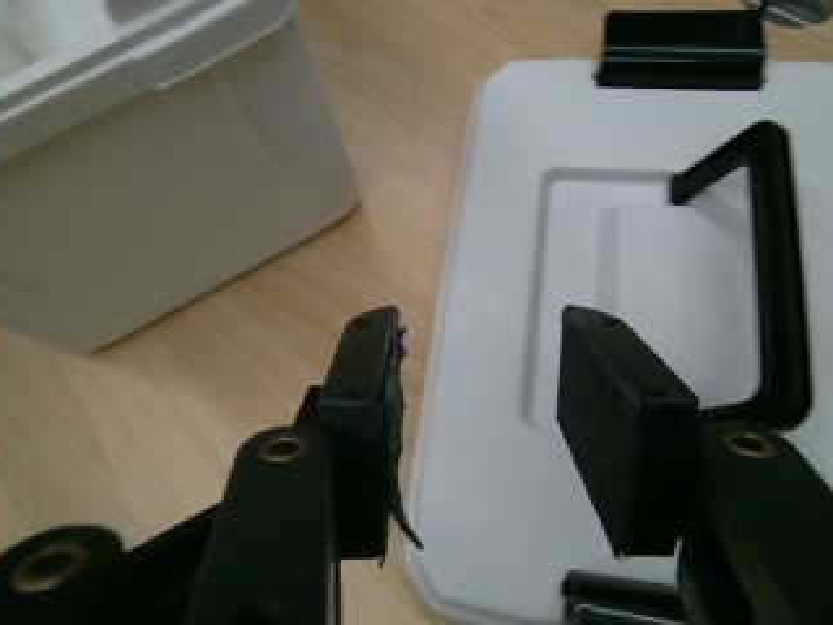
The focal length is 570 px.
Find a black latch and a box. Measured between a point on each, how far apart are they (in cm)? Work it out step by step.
Black latch: pixel (670, 48), depth ≈ 23.4 cm
Box: pixel (115, 157), depth ≈ 17.3 cm
Difference in the image plane ≈ 20.6 cm
Depth difference = 23.4 − 17.3 = 6.1 cm
Total distance = √(difference in the image plane² + depth difference²) = √(20.6² + 6.1²) = 21.5 cm
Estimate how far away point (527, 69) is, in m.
0.26
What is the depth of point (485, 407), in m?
0.20
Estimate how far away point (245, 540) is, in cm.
5.4
